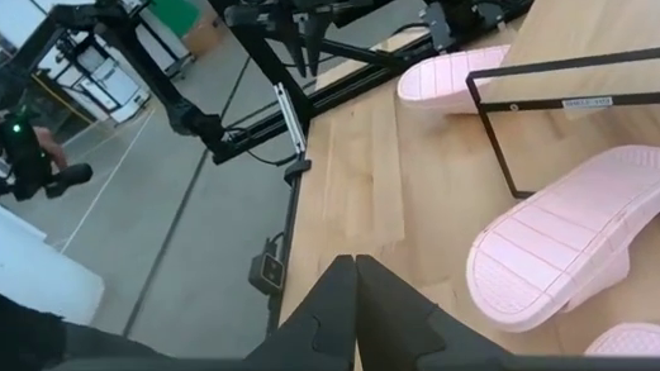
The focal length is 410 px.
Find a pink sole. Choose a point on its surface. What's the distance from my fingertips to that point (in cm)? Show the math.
Where the fingertips would meet: at (359, 267), depth ≈ 10.9 cm
Pink sole: at (549, 257), depth ≈ 36.1 cm
Ahead = object depth − fingertip depth = 36.1 − 10.9 = 25.2 cm
Right of the fingertips ≈ 19.3 cm
Down from the fingertips ≈ 3.5 cm
Distance = √(ahead² + right² + down²) = √(25.2² + 19.3² + 3.5²) = 31.9 cm
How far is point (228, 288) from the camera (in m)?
2.15
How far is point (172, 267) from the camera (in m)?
2.61
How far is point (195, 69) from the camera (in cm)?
578.0
